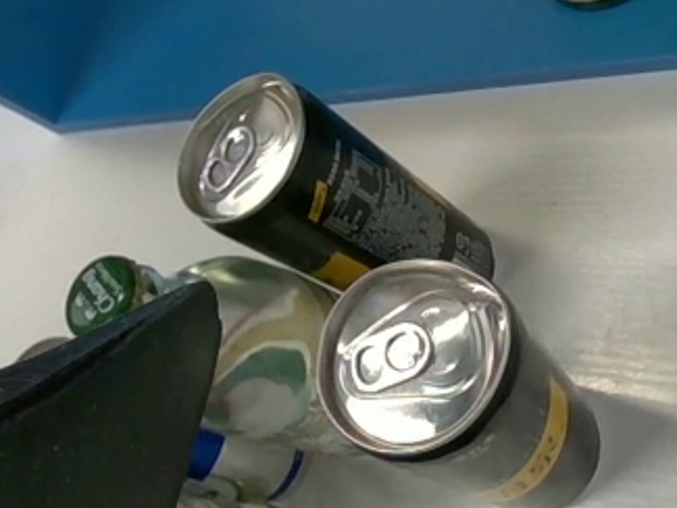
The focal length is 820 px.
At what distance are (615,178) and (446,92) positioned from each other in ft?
0.36

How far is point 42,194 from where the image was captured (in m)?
0.58

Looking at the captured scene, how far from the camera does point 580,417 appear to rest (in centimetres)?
28.6

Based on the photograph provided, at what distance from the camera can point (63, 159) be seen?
1.926ft

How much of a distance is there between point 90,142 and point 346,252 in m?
0.33

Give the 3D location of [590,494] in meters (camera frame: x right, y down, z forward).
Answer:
(0.101, 0.097, 0.322)

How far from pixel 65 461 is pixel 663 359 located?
270 mm

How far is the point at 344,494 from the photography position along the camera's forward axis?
0.39 m

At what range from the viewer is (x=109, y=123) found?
1.851 feet

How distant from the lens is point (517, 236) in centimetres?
37.4

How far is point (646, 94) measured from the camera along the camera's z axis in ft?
1.18

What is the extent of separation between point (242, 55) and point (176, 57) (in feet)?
0.18

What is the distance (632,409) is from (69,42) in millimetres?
454

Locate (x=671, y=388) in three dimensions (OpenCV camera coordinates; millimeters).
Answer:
(133, 54, 315)

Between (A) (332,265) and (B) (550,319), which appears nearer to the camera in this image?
(A) (332,265)

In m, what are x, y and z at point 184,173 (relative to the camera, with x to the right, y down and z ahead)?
(-0.052, -0.028, 0.293)

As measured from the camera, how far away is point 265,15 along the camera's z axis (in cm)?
50.7

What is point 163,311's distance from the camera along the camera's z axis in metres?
0.14

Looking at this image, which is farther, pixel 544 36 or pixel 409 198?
pixel 544 36

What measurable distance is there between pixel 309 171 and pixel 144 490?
15.5 centimetres

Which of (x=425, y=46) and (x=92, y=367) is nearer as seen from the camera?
(x=92, y=367)

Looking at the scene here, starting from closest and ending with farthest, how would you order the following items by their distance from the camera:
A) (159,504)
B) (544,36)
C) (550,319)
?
(159,504), (550,319), (544,36)

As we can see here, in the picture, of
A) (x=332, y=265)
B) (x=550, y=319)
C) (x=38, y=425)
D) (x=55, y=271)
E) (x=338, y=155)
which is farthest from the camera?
(x=55, y=271)
